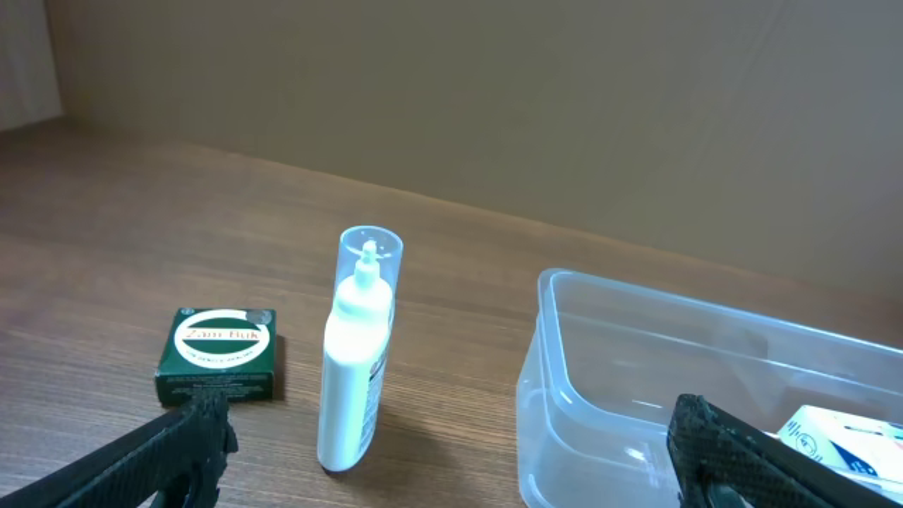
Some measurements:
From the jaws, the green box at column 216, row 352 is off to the left as seen in the photo.
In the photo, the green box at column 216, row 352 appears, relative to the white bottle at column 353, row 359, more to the left.
